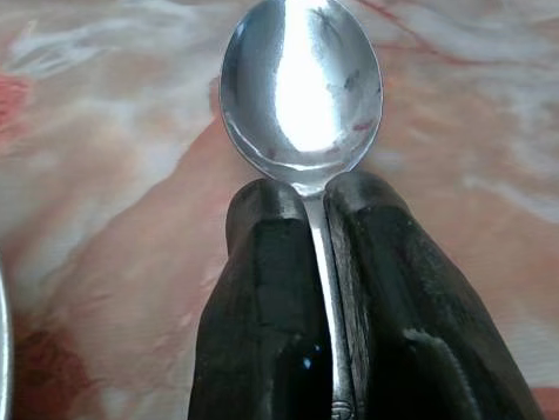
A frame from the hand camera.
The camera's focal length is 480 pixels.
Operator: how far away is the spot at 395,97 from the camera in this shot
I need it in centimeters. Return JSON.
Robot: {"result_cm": 16.8}
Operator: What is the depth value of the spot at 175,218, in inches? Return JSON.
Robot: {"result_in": 5.1}
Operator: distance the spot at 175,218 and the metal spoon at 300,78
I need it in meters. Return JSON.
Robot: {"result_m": 0.052}
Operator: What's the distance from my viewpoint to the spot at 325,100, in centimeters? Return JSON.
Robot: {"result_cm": 13.2}
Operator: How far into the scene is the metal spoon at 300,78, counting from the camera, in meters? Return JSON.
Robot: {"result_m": 0.132}
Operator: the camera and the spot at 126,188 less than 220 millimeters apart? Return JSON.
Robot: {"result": true}
